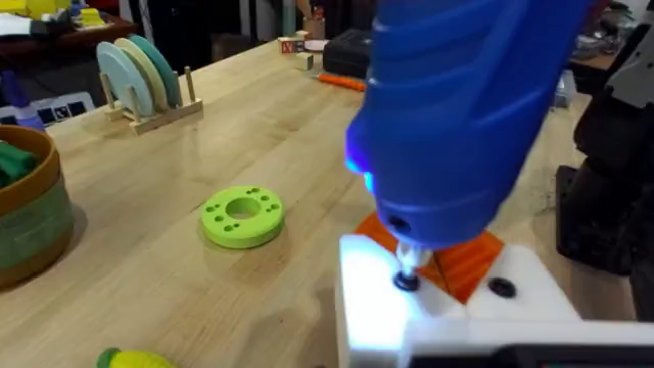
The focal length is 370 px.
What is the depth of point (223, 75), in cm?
78.2
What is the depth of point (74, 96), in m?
1.405
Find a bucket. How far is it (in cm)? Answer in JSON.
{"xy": [25, 221], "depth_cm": 31.0}
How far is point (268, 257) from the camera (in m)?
0.380
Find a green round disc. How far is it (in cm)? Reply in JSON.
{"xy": [243, 217], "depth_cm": 42.1}
